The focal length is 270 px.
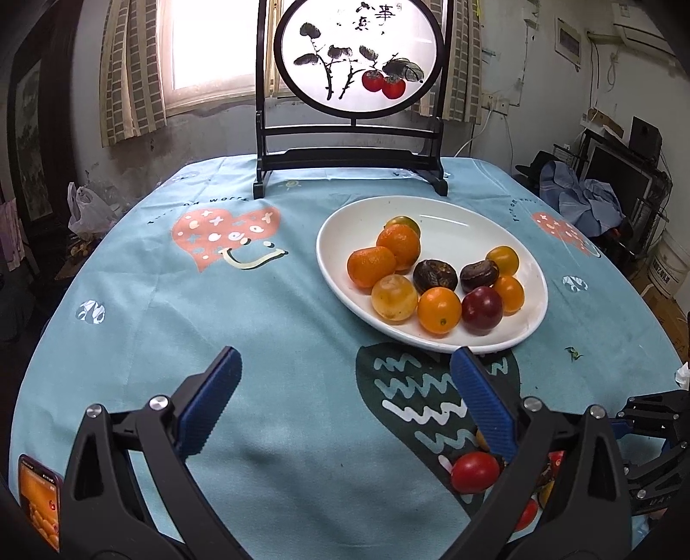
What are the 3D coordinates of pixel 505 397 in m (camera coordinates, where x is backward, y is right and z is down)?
(-0.070, 0.054, 0.042)

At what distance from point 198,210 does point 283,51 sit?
327 mm

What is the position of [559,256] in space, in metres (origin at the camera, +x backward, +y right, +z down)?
(-0.310, 0.331, -0.025)

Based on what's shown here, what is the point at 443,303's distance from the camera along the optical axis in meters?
0.193

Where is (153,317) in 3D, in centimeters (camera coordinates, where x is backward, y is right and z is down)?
(-20.5, -18.5, 4.3)

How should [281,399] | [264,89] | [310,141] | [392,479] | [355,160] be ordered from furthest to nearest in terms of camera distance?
[310,141], [355,160], [264,89], [281,399], [392,479]

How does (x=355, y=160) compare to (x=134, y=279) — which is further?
(x=355, y=160)

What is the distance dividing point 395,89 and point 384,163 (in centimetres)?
15.2

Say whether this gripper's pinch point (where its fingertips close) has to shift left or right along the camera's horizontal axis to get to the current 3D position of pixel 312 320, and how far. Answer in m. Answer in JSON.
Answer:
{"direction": "left", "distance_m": 0.027}

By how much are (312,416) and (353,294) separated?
115 millimetres

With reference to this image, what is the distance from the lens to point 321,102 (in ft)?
1.351

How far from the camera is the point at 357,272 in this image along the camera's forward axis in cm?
22.8

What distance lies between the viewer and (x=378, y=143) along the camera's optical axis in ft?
3.394

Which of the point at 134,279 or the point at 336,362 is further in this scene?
the point at 134,279

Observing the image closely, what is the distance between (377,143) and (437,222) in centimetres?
83.8

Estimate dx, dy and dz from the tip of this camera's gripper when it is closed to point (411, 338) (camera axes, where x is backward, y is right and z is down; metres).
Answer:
(-0.044, 0.046, 0.010)

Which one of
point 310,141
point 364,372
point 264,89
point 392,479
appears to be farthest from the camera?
point 310,141

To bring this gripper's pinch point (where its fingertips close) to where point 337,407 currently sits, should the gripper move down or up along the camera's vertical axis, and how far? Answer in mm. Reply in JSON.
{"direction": "down", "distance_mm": 58}

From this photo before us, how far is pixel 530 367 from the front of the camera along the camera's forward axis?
0.186 meters

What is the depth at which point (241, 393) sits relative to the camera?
167 mm

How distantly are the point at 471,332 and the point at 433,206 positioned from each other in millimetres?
209

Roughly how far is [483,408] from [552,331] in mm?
220

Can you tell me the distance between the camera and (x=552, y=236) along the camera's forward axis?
0.358 metres

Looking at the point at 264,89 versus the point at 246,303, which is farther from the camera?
the point at 264,89

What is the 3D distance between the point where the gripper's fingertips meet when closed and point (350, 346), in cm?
7.5

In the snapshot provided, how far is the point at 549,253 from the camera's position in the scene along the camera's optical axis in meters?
0.314

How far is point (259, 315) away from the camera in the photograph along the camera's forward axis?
223mm
